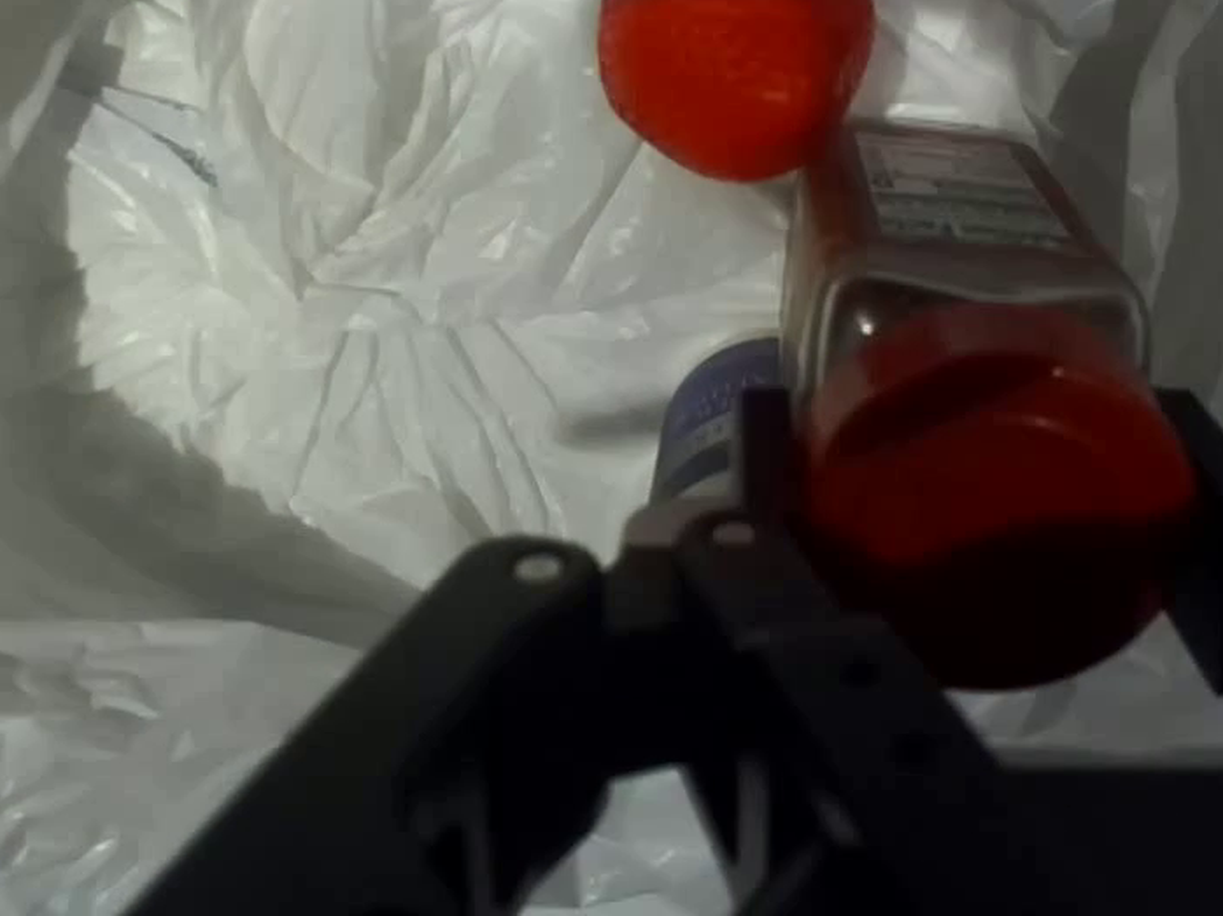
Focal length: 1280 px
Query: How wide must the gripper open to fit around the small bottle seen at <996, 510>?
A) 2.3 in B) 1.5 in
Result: B)
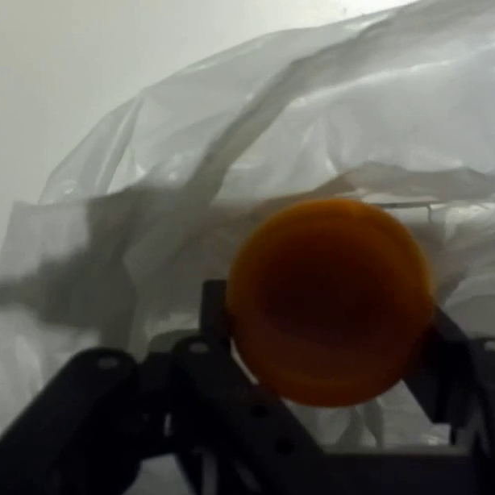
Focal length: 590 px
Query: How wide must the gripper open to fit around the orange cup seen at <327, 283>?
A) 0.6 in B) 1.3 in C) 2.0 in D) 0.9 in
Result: C)
